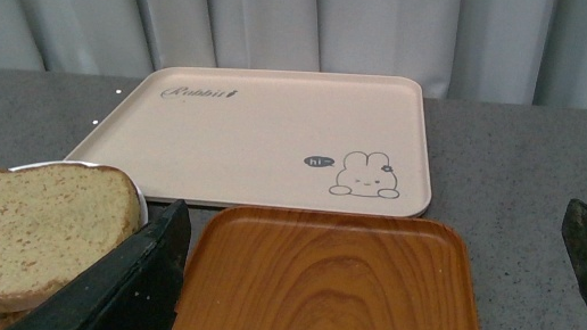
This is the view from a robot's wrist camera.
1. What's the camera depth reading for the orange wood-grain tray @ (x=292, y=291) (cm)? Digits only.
35.0
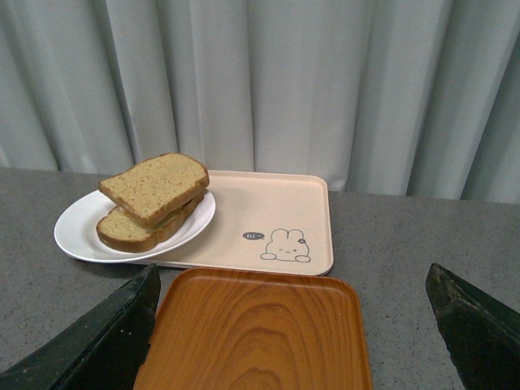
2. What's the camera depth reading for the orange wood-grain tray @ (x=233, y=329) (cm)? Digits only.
35.4
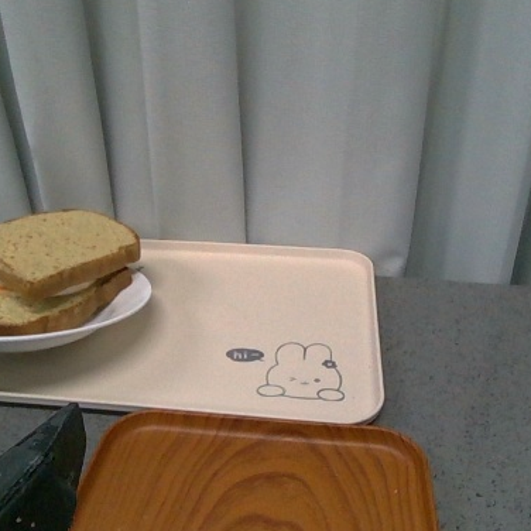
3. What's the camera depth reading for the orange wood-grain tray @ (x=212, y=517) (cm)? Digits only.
35.0
